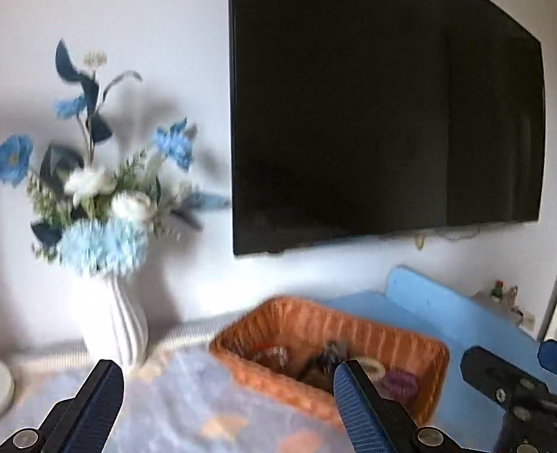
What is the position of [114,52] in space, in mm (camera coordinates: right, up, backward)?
(-222, 255, -432)

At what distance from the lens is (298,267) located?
26.01 inches

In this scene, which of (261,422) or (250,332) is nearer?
(261,422)

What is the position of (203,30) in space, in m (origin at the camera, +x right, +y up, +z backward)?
(-0.102, 0.301, -0.481)

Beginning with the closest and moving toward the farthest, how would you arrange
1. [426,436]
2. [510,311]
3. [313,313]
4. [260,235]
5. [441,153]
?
[426,436], [260,235], [313,313], [441,153], [510,311]

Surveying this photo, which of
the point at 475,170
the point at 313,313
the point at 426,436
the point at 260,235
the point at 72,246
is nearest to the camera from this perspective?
the point at 426,436

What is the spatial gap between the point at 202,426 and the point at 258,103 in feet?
1.330

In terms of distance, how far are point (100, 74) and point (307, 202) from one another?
0.348 metres

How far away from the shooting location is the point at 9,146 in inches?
13.44

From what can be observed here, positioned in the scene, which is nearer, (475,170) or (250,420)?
(250,420)

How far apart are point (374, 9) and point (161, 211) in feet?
1.512

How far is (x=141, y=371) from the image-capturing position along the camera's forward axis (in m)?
0.455

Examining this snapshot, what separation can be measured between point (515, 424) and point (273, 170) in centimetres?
41.9

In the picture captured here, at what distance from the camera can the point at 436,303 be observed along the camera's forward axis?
2.010ft

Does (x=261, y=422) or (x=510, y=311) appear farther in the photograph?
(x=510, y=311)

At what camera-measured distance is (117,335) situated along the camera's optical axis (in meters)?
0.418

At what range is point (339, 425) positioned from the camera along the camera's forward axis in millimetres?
378

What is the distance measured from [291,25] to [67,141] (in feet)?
1.133

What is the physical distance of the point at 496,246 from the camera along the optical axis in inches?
39.18

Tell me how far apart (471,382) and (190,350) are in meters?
0.442

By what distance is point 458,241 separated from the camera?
2.883 feet

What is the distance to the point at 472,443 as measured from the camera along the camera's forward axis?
34.0cm

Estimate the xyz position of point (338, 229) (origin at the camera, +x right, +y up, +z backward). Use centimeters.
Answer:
(9.2, -0.4, -54.5)
